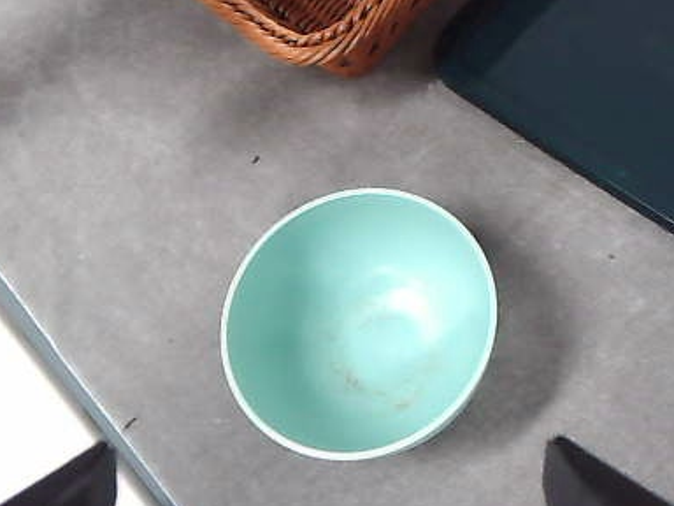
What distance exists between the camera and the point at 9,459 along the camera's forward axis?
1.345 ft

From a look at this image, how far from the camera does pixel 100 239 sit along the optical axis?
1.492 feet

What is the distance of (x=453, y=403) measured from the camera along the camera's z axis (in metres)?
0.319

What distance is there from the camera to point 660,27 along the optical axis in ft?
1.315

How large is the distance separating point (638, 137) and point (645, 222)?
4.3 cm

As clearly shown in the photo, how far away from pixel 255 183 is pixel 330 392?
13.3 centimetres

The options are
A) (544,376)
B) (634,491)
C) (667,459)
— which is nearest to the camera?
(634,491)

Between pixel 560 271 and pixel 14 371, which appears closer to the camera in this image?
pixel 560 271

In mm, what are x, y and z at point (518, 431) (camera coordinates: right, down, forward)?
(80, 78, 346)

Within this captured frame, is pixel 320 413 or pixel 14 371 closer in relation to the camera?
pixel 320 413

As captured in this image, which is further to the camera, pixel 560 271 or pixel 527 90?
pixel 527 90

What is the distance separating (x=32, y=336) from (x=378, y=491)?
0.718 feet

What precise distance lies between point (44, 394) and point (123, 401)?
4.7 centimetres

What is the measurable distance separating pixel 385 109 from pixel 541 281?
132 millimetres

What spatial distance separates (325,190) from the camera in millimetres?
427

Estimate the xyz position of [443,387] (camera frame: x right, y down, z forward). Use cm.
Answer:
(4.8, 6.1, 35.4)

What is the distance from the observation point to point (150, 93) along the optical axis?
49.0 cm

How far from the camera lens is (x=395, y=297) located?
38.3 cm

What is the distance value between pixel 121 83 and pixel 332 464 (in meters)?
0.279

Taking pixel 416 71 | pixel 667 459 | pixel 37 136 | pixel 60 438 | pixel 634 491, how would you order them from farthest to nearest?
1. pixel 37 136
2. pixel 416 71
3. pixel 60 438
4. pixel 667 459
5. pixel 634 491

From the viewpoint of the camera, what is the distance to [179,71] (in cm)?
49.0

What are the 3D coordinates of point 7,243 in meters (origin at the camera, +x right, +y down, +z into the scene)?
(-0.197, -0.006, 0.473)

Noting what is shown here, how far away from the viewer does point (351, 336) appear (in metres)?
0.382
